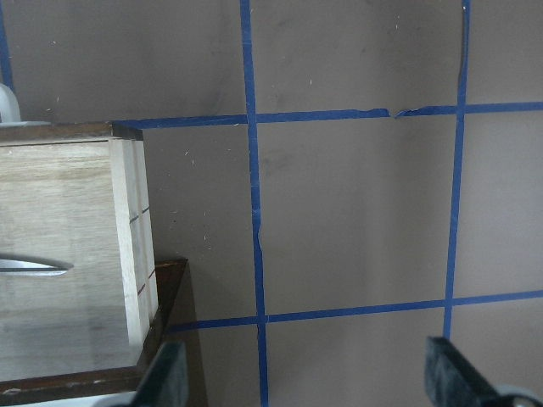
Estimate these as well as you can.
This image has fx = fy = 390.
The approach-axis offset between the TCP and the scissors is 151 mm.
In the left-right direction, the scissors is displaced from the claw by 223 mm left.
